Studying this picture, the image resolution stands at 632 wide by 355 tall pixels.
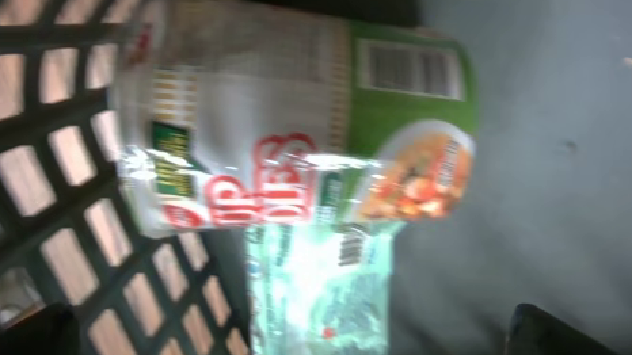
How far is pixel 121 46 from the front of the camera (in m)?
0.14

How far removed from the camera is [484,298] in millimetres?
237

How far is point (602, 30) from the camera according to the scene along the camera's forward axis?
0.607ft

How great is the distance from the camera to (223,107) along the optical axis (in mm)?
130

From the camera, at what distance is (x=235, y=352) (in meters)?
0.23

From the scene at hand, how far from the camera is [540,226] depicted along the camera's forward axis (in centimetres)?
22.0

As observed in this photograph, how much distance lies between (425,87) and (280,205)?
0.06m

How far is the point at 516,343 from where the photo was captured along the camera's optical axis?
0.09 m

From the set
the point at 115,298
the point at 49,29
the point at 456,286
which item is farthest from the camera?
the point at 456,286

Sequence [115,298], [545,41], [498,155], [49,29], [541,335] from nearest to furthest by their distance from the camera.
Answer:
[541,335] < [49,29] < [115,298] < [545,41] < [498,155]

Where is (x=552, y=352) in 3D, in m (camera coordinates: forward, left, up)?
(0.077, -0.040, -0.030)

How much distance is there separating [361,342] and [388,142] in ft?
0.42

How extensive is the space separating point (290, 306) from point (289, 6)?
139mm

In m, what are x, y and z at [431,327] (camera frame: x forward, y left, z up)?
(0.247, -0.063, -0.082)

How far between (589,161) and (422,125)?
11.2cm

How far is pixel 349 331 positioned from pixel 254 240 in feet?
0.23

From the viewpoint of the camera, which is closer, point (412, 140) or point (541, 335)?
point (541, 335)

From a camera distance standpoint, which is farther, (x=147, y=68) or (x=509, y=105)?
(x=509, y=105)

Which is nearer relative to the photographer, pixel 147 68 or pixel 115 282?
pixel 147 68

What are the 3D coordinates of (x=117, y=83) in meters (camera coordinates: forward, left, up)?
(0.129, 0.060, 0.029)

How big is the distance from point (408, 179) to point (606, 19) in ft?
0.37

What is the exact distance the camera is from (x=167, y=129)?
0.427 ft

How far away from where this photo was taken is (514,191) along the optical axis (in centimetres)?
21.5
